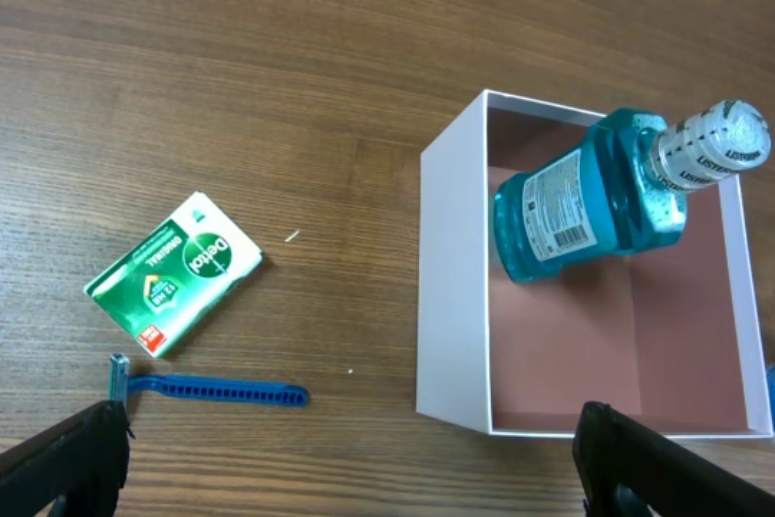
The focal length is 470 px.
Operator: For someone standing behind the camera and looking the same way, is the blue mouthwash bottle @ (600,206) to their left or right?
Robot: right
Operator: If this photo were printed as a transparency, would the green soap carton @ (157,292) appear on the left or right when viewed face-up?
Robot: left
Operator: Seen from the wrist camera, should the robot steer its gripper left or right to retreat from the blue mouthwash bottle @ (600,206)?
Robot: left
